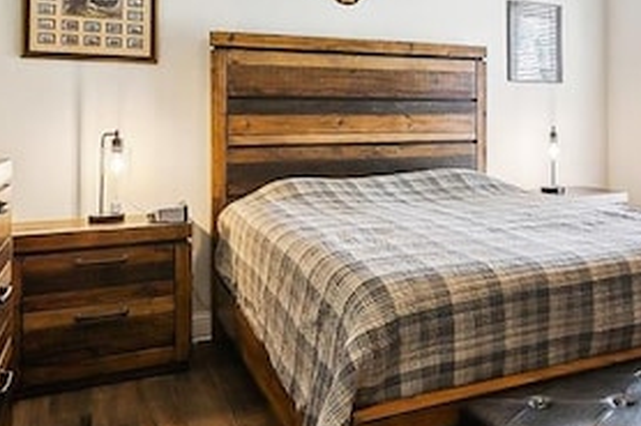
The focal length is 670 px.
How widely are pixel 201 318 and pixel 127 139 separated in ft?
3.34

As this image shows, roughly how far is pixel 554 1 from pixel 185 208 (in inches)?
111

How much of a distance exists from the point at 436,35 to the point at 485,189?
3.61 ft

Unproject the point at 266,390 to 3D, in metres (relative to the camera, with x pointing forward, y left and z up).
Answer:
(2.74, 0.17, -0.64)

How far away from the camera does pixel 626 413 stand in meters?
1.56

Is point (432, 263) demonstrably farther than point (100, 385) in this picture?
No

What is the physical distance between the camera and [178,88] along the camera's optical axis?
3.71m

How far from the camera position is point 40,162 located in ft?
11.8

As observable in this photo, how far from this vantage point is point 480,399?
177 cm

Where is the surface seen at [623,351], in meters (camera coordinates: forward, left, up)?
(1.94, -0.90, -0.42)

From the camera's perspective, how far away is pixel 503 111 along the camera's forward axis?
171 inches

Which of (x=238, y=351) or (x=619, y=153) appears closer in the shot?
(x=238, y=351)

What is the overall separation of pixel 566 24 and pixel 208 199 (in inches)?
106

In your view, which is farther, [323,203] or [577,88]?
[577,88]

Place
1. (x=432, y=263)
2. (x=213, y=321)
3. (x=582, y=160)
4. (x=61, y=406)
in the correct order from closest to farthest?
(x=432, y=263) → (x=61, y=406) → (x=213, y=321) → (x=582, y=160)

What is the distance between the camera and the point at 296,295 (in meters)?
2.25

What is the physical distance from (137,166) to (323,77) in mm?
1055

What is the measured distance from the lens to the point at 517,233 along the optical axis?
2.41 meters

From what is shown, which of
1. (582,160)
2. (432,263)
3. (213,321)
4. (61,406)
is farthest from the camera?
(582,160)

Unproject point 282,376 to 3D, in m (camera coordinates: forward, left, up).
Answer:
(2.33, 0.10, -0.51)

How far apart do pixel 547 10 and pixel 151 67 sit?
260 centimetres

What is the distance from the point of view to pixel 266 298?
263 cm

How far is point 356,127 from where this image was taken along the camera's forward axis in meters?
3.84
